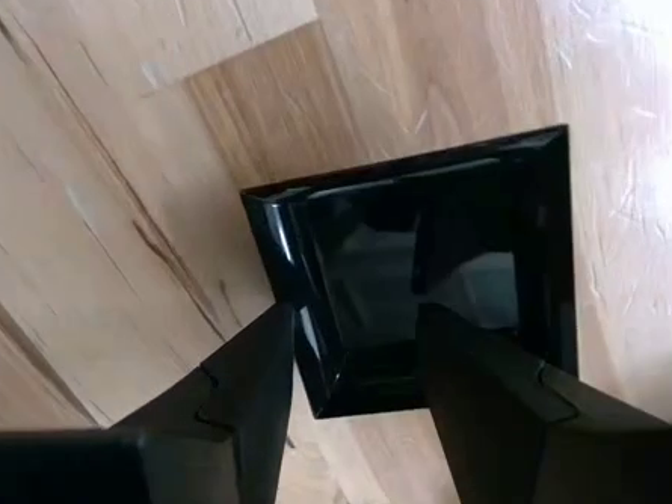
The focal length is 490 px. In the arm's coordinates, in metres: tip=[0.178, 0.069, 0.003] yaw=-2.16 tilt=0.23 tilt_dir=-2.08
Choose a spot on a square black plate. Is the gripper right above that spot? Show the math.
Square black plate: pixel (429, 267)
Spot straight below the gripper: (344, 298)
Gap right in the picture ~ 0.020 m
Gap up in the picture ~ 0.008 m
Picture right, in the arm's axes = (cos(yaw), sin(yaw)) = (cos(-2.16), sin(-2.16)) = (-0.556, -0.831)
Picture up, in the arm's axes = (-sin(yaw), cos(yaw)) = (0.831, -0.556)
Move = gap right * picture right + gap up * picture up = 0.020 * (-0.556, -0.831) + 0.008 * (0.831, -0.556) = (-0.004, -0.021) m
Goal = tip + move = (0.178, 0.069) + (-0.004, -0.021) = (0.174, 0.048) m
Distance to move = sqrt((-0.004)**2 + (-0.021)**2) = 0.021 m
Lined up (within 0.02 m)? 0.021 >= 0.02, so no
